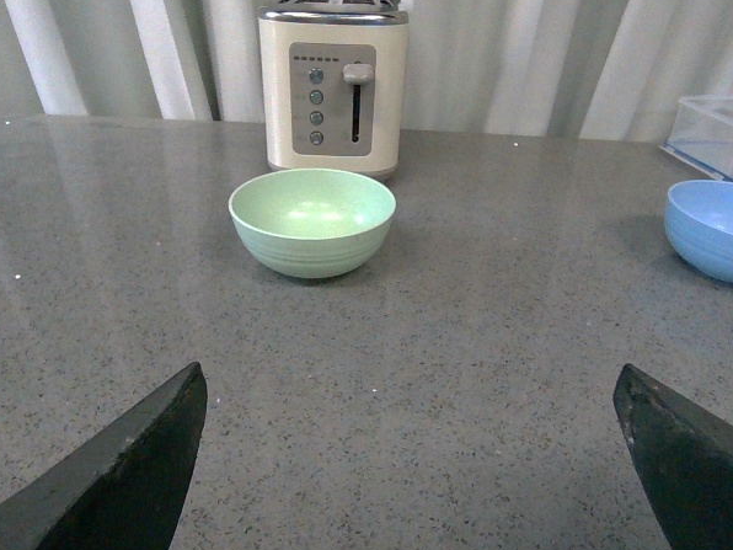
How much distance separates the camera from pixel (586,439), in mm?
275 mm

Is pixel (683,101) out past 1200 mm from the camera?
no

is pixel (79,449) more distant from the lens than pixel (89,331)
no

Depth of pixel (459,212) from the viewer, in mm?
538 mm

Quick one: depth of pixel (659,100), in mm?
764 mm

Estimate how far from the lens pixel (133,206) is. Answer in mm.
508 mm

Estimate the real-world distance between pixel (79,449) and pixel (683,101). Answer in mm.
891 mm

